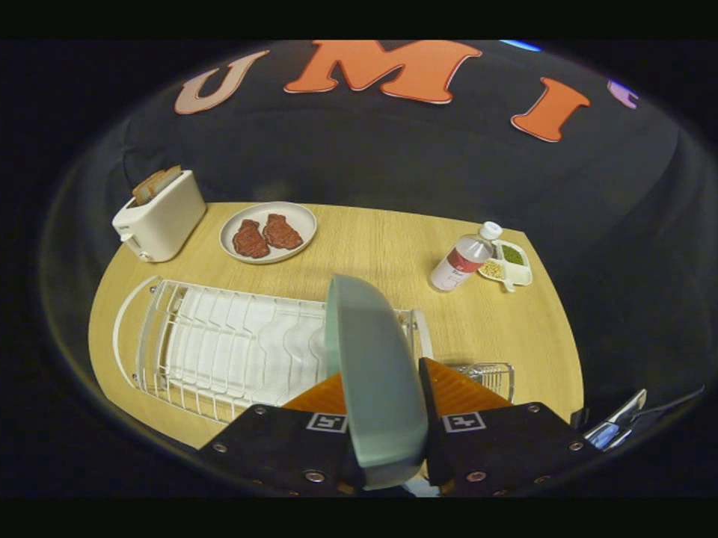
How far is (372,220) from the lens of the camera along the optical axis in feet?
1.756

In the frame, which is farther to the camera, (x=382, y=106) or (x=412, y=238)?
(x=412, y=238)

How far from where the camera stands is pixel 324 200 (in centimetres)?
57.9

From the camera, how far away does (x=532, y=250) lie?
1.798 feet

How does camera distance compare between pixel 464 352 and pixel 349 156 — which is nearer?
pixel 464 352

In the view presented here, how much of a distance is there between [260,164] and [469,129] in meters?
0.463

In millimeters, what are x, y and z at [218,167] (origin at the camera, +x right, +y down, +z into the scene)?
(-359, -290, 487)

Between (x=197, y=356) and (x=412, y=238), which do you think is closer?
(x=197, y=356)

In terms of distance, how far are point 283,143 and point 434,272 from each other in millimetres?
439

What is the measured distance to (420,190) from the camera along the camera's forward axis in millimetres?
540

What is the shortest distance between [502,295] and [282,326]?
436 millimetres

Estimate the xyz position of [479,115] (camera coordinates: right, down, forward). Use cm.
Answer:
(22.2, -35.9, 35.2)

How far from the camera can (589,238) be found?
0.568 metres

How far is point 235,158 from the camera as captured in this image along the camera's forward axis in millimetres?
471

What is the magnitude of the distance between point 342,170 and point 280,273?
287 millimetres

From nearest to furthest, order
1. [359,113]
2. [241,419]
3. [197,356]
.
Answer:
[241,419] → [197,356] → [359,113]

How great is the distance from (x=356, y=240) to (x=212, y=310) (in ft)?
1.028

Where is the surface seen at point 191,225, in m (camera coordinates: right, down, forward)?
(-0.381, -0.115, 0.450)

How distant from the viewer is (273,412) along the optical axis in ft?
0.236

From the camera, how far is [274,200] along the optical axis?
22.84 inches

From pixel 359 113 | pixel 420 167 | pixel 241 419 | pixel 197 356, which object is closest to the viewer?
pixel 241 419

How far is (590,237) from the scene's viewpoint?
56.2cm

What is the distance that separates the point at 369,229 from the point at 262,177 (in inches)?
11.85
